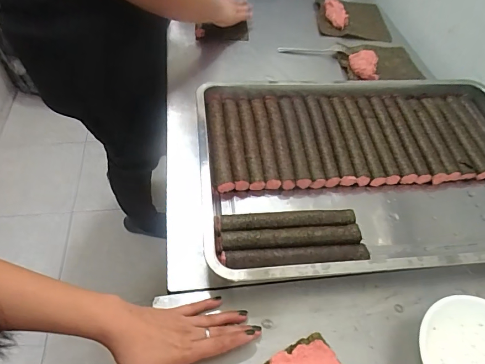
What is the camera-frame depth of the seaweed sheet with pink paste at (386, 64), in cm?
80.1
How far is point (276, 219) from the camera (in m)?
0.498
